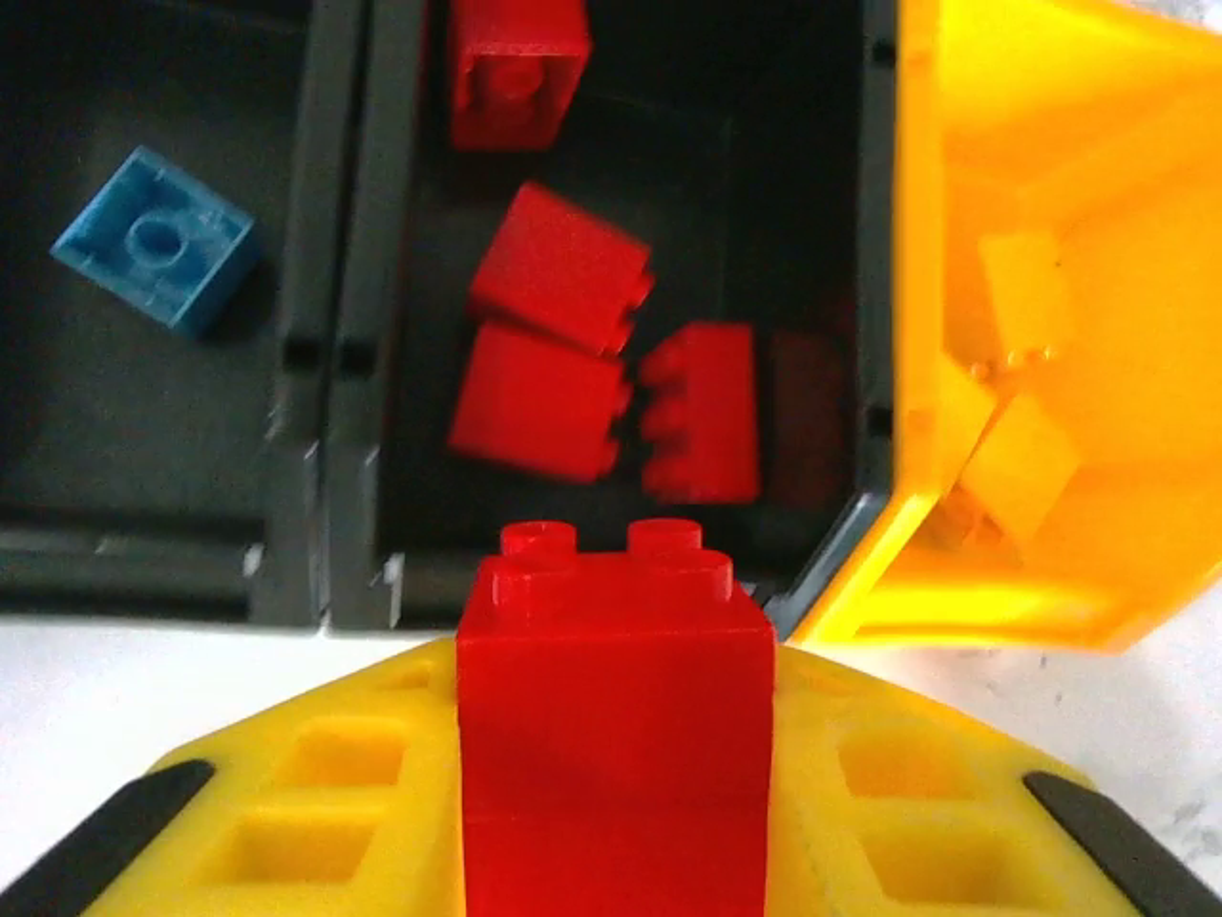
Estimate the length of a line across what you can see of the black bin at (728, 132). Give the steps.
Physical size ~ 11.8 cm
Opposite edges: (339, 312), (889, 316)
Size in pixels = sqrt((889 - 339)**2 + (316 - 312)**2) = 550 px
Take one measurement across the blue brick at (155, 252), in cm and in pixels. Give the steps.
Physical size ~ 3.3 cm
Opposite edges: (124, 299), (201, 184)
Size in pixels = sqrt((201 - 124)**2 + (299 - 184)**2) = 138 px
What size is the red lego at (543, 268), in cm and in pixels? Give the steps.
Physical size ~ 3.9 cm
Opposite edges: (493, 243), (628, 310)
Size in pixels = sqrt((628 - 493)**2 + (310 - 243)**2) = 151 px
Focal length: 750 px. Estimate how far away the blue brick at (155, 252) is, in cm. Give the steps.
Distance from the camera = focal length * physical size / size in pixels = 750 * 3.3 / 138 = 17.9 cm
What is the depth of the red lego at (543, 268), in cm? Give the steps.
Distance from the camera = focal length * physical size / size in pixels = 750 * 3.9 / 151 = 19.4 cm
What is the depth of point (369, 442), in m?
0.137
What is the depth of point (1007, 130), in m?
0.242
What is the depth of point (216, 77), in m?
0.208
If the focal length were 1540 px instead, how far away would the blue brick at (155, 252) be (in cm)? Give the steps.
Distance from the camera = focal length * physical size / size in pixels = 1540 * 3.3 / 138 = 36.8 cm
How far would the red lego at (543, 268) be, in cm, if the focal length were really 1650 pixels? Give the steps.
Distance from the camera = focal length * physical size / size in pixels = 1650 * 3.9 / 151 = 42.6 cm
